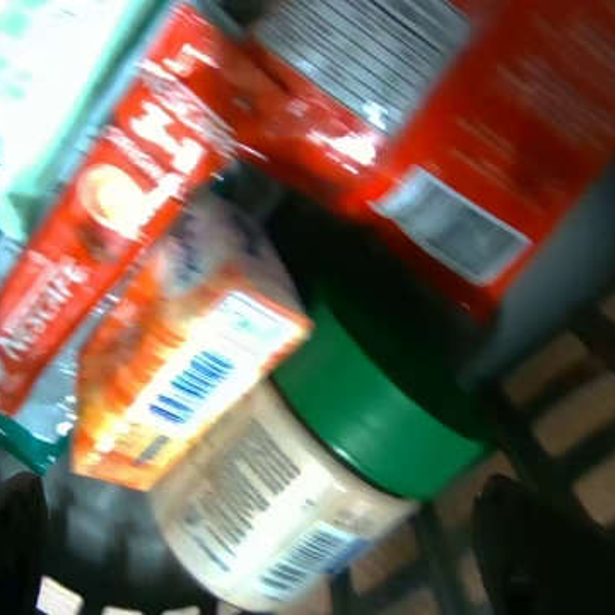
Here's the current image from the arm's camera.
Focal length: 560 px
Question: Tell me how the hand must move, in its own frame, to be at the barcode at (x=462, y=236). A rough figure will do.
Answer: 6 cm right, then 2 cm up, then 8 cm forward

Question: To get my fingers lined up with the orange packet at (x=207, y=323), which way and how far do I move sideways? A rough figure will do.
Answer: 1 cm left

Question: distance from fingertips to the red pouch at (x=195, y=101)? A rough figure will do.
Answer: 10 cm

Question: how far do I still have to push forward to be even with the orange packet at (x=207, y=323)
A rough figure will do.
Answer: 4 cm

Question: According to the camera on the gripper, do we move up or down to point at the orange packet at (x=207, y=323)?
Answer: up

